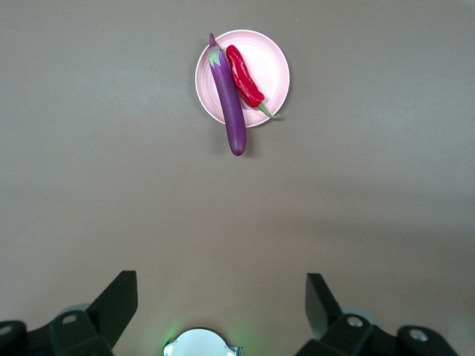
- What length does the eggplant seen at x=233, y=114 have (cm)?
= 24.9
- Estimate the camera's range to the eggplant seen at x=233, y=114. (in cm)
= 57.6
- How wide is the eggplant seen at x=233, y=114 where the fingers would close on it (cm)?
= 3.6
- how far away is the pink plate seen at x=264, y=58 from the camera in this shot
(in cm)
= 60.9
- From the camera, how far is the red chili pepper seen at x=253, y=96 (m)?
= 0.596
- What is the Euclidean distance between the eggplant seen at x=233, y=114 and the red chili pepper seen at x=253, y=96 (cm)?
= 6.2
